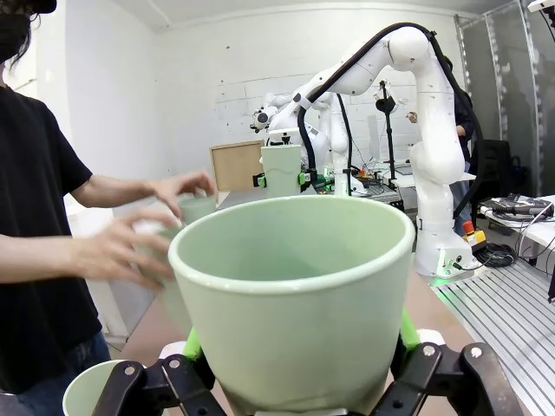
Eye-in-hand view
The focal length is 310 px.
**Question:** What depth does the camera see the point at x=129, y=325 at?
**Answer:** Relative to the camera, the point at x=129, y=325 sits at a depth of 1.978 m.

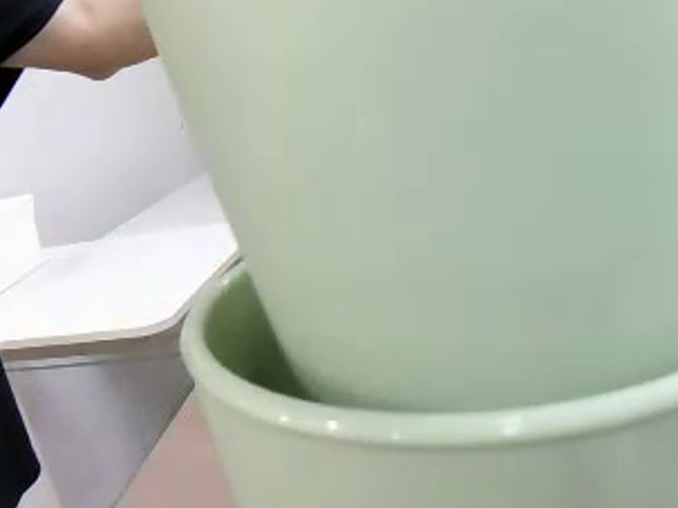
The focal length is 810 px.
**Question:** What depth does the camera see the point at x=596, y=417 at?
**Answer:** Relative to the camera, the point at x=596, y=417 sits at a depth of 0.067 m.

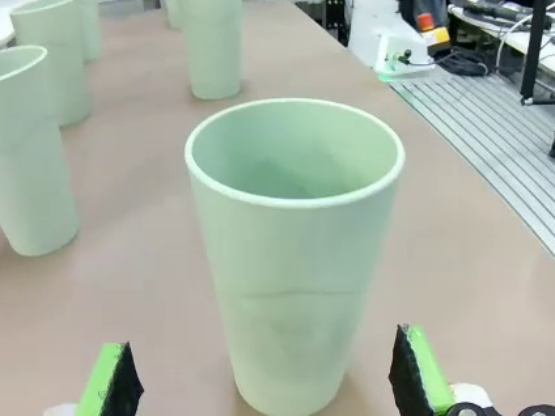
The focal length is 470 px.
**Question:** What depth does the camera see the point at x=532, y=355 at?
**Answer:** Relative to the camera, the point at x=532, y=355 sits at a depth of 0.289 m.

